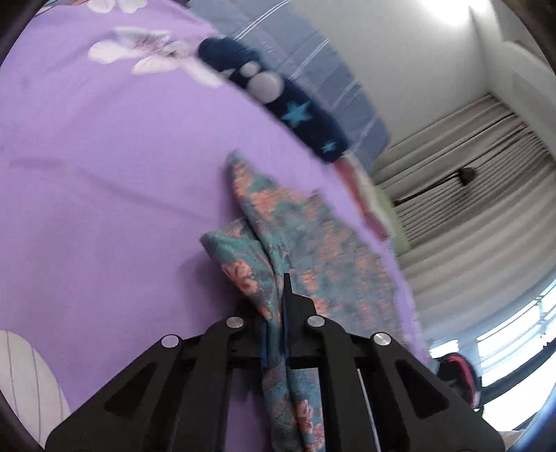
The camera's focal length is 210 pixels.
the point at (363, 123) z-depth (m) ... 1.160
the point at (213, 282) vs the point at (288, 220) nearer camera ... point at (213, 282)
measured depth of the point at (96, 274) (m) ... 0.066
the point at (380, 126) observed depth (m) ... 1.238
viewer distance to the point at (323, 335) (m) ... 0.067
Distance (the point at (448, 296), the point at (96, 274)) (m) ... 1.586
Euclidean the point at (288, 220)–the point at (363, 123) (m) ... 1.282
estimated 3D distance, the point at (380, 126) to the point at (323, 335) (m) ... 1.551
